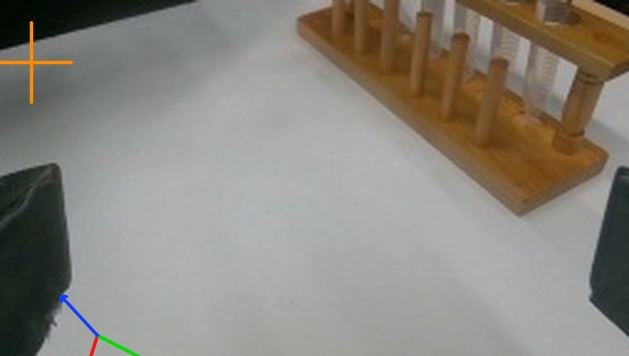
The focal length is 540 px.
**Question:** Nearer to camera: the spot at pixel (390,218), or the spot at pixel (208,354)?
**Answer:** the spot at pixel (208,354)

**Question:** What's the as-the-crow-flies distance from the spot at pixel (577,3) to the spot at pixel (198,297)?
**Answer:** approximately 0.448 m

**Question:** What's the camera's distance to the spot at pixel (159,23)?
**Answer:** approximately 0.464 m

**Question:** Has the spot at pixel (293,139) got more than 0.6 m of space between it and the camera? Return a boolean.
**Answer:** false

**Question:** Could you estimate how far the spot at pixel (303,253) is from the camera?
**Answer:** approximately 0.284 m

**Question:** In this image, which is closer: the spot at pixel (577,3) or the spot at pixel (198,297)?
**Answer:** the spot at pixel (198,297)

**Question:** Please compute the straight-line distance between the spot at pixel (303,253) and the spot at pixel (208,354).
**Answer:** approximately 0.071 m

